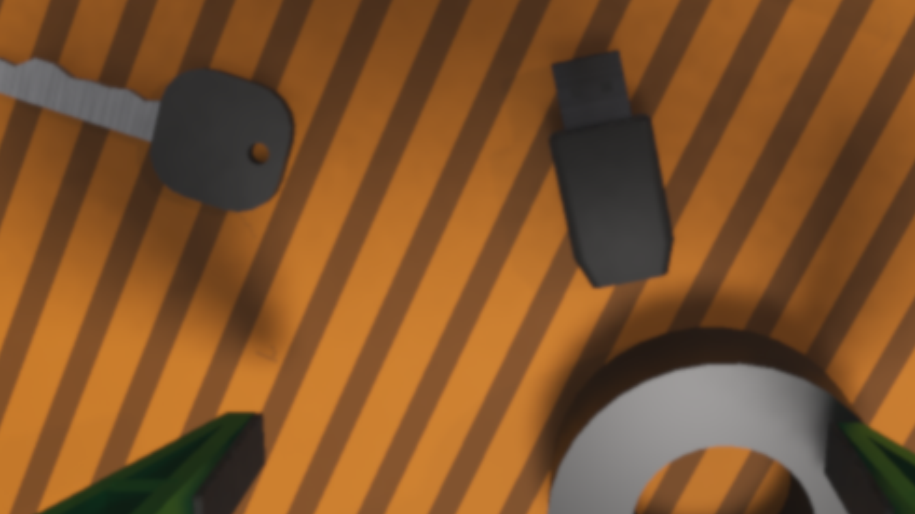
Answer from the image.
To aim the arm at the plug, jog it 11 millimeters right and 43 millimeters up.
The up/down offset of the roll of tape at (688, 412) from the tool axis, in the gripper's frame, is 4 millimeters up.
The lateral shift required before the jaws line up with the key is 66 millimeters left.
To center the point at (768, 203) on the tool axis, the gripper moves 41 millimeters right and 36 millimeters up.
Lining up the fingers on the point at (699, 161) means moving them 28 millimeters right and 44 millimeters up.
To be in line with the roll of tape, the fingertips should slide 24 millimeters right.
